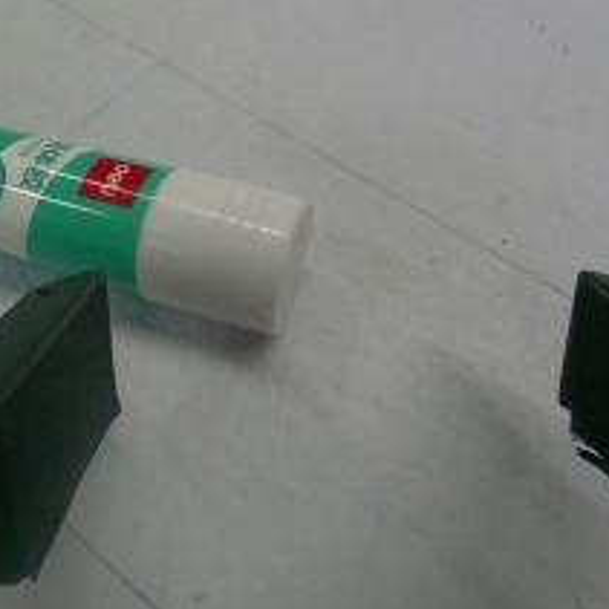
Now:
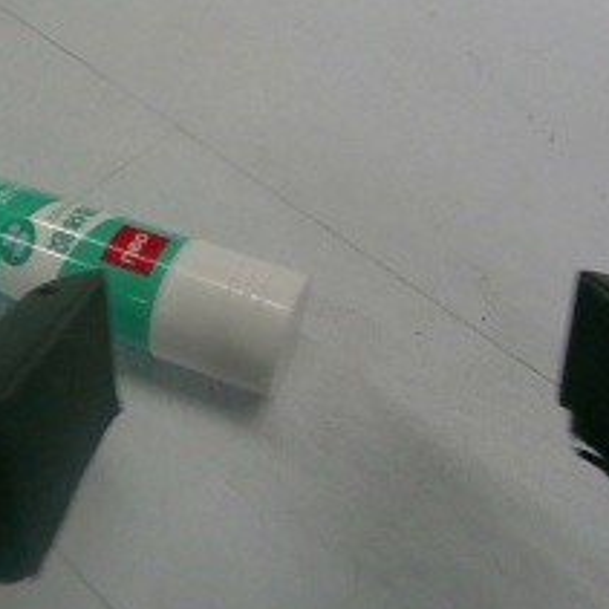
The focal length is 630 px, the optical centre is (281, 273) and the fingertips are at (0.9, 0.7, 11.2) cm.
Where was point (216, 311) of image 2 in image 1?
[208, 243]
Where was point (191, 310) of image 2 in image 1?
[180, 244]
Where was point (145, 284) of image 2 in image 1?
[128, 218]
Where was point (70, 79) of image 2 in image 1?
[42, 19]
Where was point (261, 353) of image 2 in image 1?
[260, 286]
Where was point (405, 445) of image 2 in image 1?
[425, 380]
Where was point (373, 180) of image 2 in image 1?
[375, 104]
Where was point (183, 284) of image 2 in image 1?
[169, 215]
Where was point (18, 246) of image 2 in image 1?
out of view
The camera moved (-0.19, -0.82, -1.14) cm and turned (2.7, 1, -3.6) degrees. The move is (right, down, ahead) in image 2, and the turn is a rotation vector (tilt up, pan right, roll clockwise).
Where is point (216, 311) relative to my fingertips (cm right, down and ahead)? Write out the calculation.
Same point in image 1: (208, 243)
Lens distortion: small
Without the rotation = (208, 243) rotated by (-2.7, -1, 3.6) degrees = (198, 268)
Disparity in y = 268 − 311 = -43 px
Pixels from centre = 268 − 273 = -5 px
Depth = (focal length × move down − pixels from centre × move ahead) ÷ disparity = (630 × (-0.82) − (-5) × (-1.14)) ÷ (-43) = (-516.6 − 5.7) ÷ (-43) = -522.3 ÷ (-43) = 12.1 cm
Right of the camera = (x − centre x) × depth ÷ focal length = (216 − 281) × 12.1 ÷ 630 = -1.2 cm
Down from the camera = (y − centre y) × depth ÷ focal length = (311 − 273) × 12.1 ÷ 630 = 0.7 cm
From the fingertips = (right, down, depth) − fingertips = (-1.2, 0.7, 12.1) − (0.9, 0.7, 11.2) = (-2.1, 0.0, 0.9) cm
Between the fingers? maybe
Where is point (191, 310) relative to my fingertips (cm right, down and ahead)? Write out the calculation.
Same point in image 1: (180, 244)
Lens distortion: small
Without the rotation = (180, 244) rotated by (-2.7, -1, 3.6) degrees = (170, 267)
Disparity in y = 267 − 310 = -43 px
Pixels from centre = 267 − 273 = -6 px
Depth = (focal length × move down − pixels from centre × move ahead) ÷ disparity = (630 × (-0.82) − (-6) × (-1.14)) ÷ (-43) = (-516.6 − 6.84) ÷ (-43) = -523.44 ÷ (-43) = 12.2 cm
Right of the camera = (x − centre x) × depth ÷ focal length = (191 − 281) × 12.2 ÷ 630 = -1.7 cm
Down from the camera = (y − centre y) × depth ÷ focal length = (310 − 273) × 12.2 ÷ 630 = 0.7 cm
From the fingertips = (right, down, depth) − fingertips = (-1.7, 0.7, 12.2) − (0.9, 0.7, 11.2) = (-2.6, 0.0, 1.0) cm
Between the fingers? maybe
